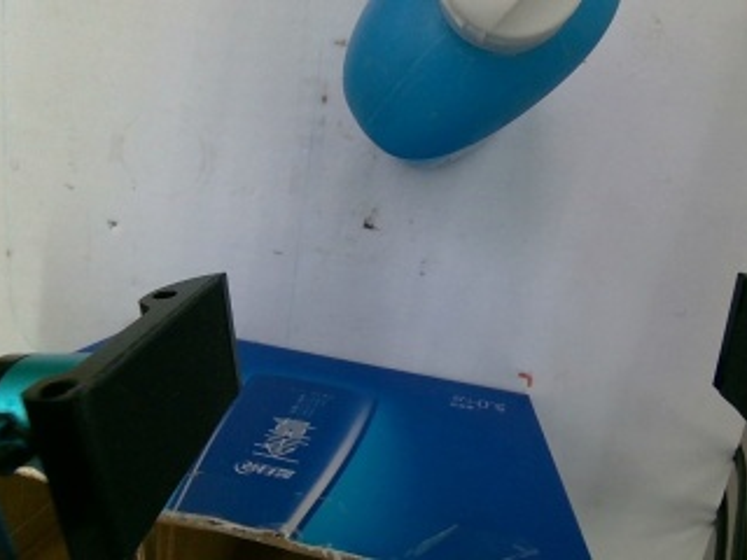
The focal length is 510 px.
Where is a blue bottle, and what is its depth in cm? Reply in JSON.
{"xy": [451, 80], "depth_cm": 12.7}
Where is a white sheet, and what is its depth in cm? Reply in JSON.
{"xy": [591, 234], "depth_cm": 30.2}
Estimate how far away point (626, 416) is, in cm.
32.3
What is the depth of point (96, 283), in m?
0.311
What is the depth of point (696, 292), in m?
0.307
